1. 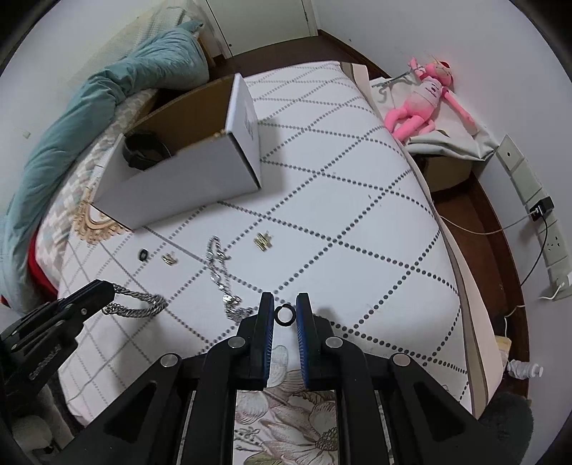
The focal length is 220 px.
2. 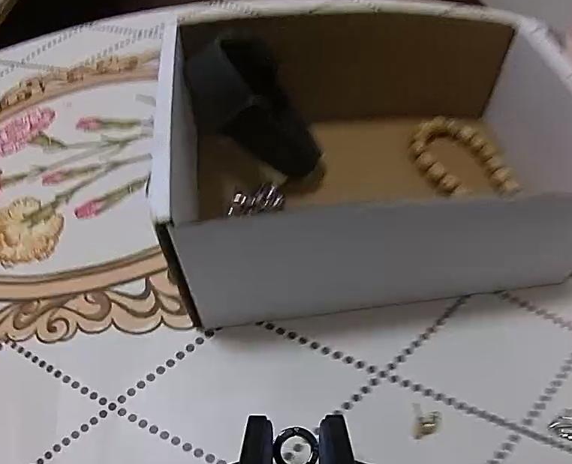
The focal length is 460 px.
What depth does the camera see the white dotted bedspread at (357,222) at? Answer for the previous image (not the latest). About 16.7 centimeters from the camera.
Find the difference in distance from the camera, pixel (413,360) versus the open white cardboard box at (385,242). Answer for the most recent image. Pixel (413,360) is farther by 2.8 centimeters.
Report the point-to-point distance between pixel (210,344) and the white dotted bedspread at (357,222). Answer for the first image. Just about 15.2 centimeters.
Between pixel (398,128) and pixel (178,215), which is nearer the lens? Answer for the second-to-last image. Pixel (178,215) is closest.
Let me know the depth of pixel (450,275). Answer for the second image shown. Roughly 17.1 centimeters.
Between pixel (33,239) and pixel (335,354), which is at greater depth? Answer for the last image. Pixel (33,239) is further away.
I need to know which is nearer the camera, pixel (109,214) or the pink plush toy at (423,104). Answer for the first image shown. pixel (109,214)
